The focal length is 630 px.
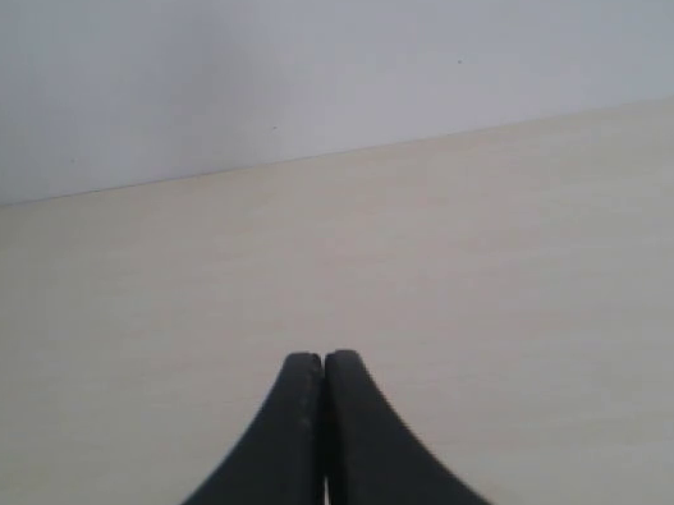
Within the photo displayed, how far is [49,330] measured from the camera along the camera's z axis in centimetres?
52.4

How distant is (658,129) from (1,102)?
0.697 m

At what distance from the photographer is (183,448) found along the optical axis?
15.28 inches

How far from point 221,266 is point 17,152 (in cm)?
35.2

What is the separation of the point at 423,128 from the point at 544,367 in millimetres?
370

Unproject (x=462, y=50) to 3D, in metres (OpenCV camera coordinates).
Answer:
(0.128, -0.207, 0.645)

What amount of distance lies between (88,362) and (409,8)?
44.1cm

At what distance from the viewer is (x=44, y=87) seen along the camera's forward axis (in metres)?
0.686

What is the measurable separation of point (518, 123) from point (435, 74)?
111 millimetres

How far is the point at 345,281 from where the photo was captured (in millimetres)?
504

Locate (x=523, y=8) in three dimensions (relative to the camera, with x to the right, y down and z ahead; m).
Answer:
(0.182, -0.239, 0.618)

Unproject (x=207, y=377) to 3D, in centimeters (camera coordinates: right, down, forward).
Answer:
(-8.9, 8.6, 43.8)

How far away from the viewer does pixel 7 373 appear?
48.2cm

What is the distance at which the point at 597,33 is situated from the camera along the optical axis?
2.069 ft

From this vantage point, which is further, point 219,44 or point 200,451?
point 219,44

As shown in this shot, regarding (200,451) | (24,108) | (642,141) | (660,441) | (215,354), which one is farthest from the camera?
(24,108)

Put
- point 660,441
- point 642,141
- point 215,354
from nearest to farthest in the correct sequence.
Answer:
1. point 660,441
2. point 215,354
3. point 642,141

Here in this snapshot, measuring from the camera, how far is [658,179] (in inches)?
21.65

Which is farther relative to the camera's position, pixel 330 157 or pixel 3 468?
pixel 330 157

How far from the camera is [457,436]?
0.359 meters

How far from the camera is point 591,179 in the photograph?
1.868 ft

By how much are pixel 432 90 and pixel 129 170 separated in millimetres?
366

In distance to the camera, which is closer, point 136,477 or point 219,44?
point 136,477
